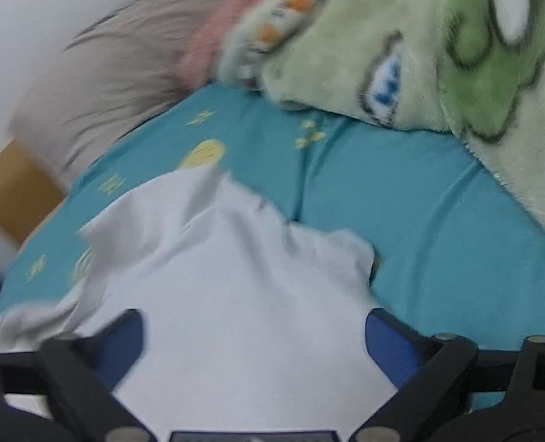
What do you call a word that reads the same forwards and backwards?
A palindrome
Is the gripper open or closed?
It is open.
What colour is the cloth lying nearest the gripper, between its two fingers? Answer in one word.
White
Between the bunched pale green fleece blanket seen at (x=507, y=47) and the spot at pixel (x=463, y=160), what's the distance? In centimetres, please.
9.7 cm.
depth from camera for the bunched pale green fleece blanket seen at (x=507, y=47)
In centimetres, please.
22.5 cm.
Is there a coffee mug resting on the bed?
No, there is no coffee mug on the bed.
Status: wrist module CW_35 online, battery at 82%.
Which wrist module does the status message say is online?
The status message says wrist module CW_35 is online.
